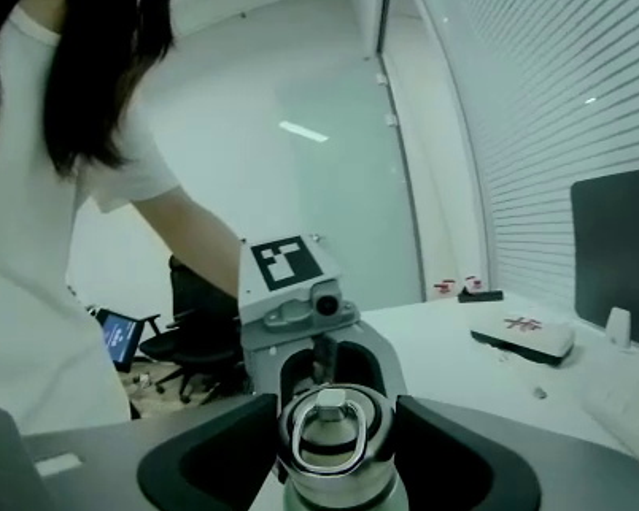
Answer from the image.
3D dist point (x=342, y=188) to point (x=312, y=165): 0.27 m
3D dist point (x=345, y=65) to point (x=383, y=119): 0.53 m
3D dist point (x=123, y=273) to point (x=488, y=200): 2.76 m
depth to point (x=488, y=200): 0.62 m
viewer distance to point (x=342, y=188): 1.66 m
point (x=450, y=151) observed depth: 1.47 m
